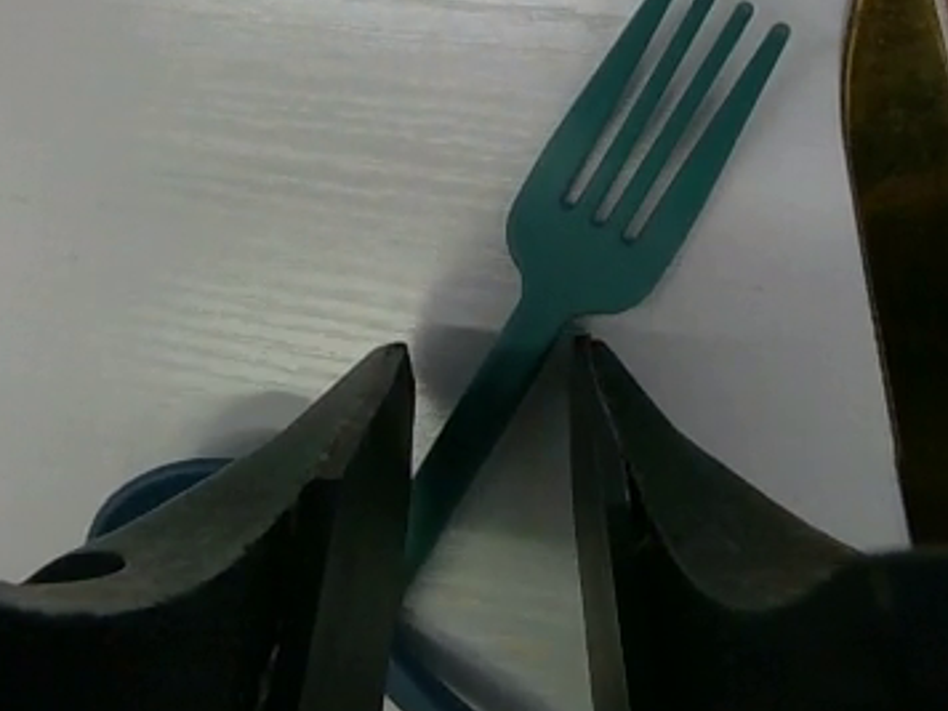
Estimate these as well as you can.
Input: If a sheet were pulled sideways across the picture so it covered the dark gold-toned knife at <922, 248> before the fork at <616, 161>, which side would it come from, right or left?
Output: right
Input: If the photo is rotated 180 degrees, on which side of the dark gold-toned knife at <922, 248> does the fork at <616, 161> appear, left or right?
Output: right
